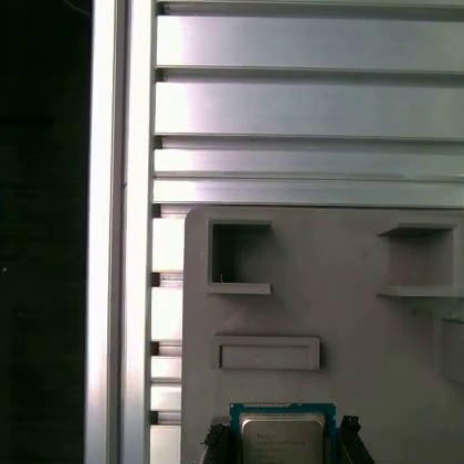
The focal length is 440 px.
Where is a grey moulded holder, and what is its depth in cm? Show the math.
Location: (425, 245)
Edge pixels: (422, 215), (422, 296)
Apparent span = 296 − 215 = 81 px
Actual span ≈ 4.0 cm
Depth = focal length × actual span / apparent span = 440 × 4.0 / 81 = 21.7 cm
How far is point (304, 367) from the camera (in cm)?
23.7
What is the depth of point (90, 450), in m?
0.252
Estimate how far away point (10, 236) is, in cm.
110.8
